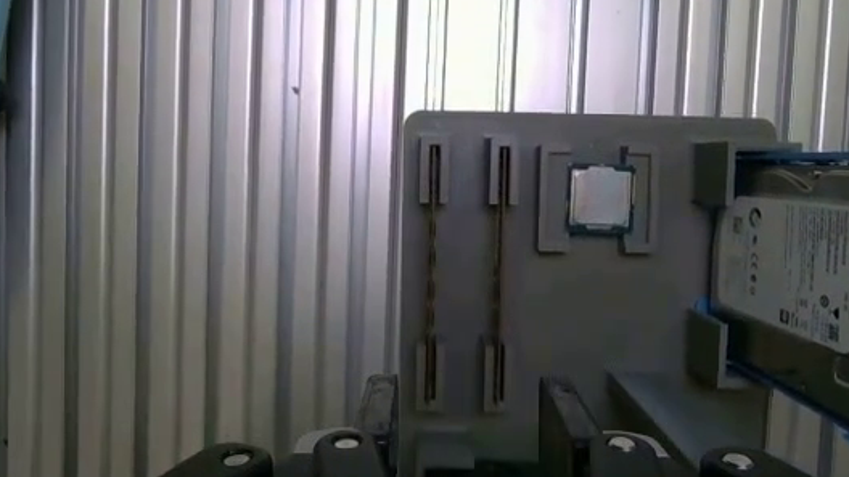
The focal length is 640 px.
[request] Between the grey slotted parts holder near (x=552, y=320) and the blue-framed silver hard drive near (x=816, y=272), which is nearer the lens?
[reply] The blue-framed silver hard drive is closer.
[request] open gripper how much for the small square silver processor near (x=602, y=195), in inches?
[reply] About 1.3 in.
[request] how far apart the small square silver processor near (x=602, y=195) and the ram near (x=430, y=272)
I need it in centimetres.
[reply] I get 10.1 cm.
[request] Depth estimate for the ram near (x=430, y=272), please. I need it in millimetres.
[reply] Estimated at 347 mm.
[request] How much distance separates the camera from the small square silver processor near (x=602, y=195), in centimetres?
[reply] Looks like 33.7 cm.
